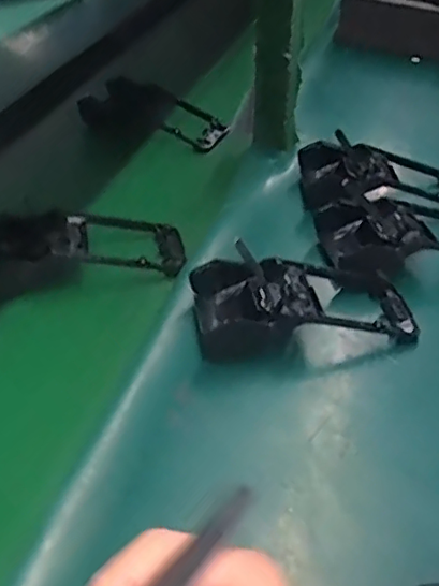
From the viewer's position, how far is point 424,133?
36.12 inches

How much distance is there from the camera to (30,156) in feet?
3.065

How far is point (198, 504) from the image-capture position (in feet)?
1.307

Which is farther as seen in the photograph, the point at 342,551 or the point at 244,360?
the point at 244,360

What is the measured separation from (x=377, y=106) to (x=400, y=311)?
0.514m

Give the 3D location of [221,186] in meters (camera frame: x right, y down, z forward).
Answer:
(0.002, -0.117, 0.688)

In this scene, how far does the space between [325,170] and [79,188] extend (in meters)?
0.421

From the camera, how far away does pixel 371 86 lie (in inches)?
37.86

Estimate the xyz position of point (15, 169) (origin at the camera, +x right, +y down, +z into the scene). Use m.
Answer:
(-0.302, -0.184, 0.943)

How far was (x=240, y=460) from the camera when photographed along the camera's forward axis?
42.2 centimetres

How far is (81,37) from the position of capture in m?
1.434

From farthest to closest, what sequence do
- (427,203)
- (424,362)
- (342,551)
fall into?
(427,203), (424,362), (342,551)

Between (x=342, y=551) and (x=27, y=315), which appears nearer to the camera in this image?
(x=342, y=551)

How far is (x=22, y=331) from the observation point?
53.7 cm

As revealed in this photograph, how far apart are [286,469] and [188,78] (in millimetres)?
1154

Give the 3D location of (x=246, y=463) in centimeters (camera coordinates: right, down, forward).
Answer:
(1.8, 11.3, 42.2)

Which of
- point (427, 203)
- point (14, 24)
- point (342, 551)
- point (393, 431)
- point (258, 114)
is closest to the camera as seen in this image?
point (342, 551)

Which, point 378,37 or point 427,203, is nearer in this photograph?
point 427,203

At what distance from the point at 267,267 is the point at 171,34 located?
1.005 metres

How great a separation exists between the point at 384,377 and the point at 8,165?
675 mm

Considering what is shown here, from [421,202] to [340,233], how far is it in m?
0.098

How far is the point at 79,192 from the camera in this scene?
37.85 inches

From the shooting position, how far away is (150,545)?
0.787 feet
